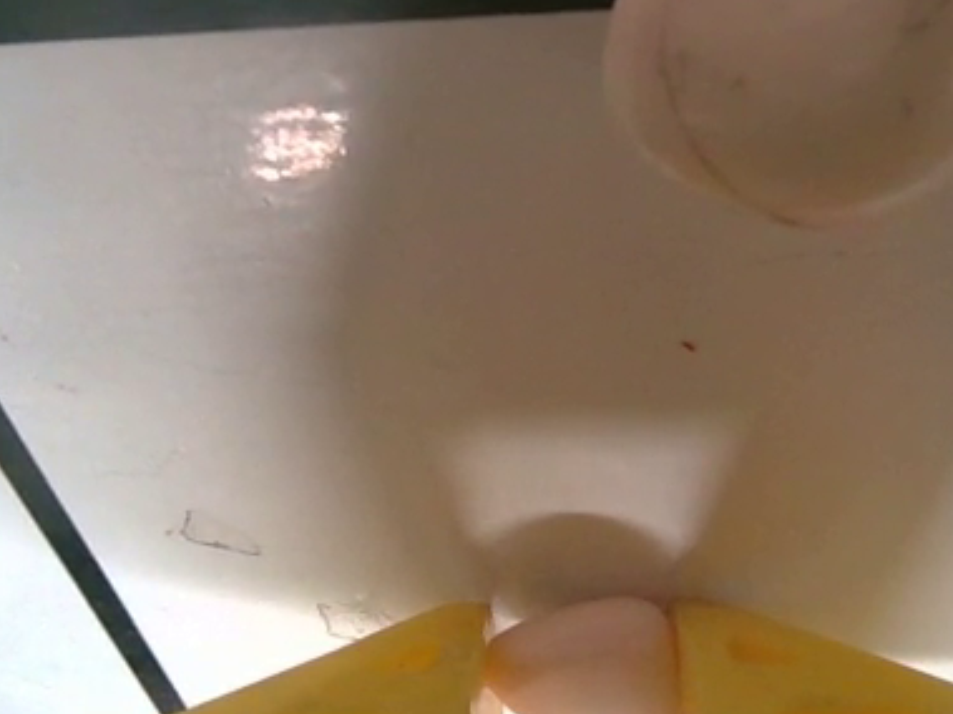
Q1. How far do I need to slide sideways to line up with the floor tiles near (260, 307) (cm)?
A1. left: 2.4

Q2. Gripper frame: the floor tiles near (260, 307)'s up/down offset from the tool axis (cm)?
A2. up: 3.9

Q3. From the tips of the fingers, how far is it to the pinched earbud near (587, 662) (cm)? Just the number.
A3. 1.2

